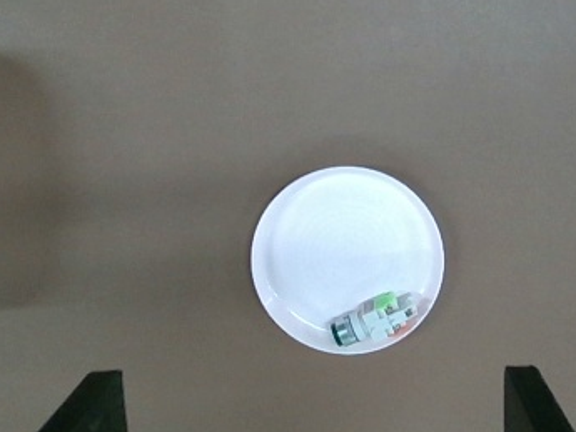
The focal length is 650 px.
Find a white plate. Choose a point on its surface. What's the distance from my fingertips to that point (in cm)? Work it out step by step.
Where the fingertips would meet: pixel (314, 381), depth ~ 16.4 cm
White plate: pixel (344, 236), depth ~ 63.0 cm
Forward = object depth - fingertip depth = 63.0 - 16.4 = 46.6 cm
Right of the fingertips ~ -0.2 cm
Down from the fingertips ~ 2.8 cm
Total distance = sqrt(forward**2 + right**2 + down**2) = sqrt(46.6**2 + (-0.2)**2 + 2.8**2) = 46.7 cm
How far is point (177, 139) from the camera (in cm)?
62.3
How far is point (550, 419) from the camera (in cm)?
12.3
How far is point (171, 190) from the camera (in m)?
0.63
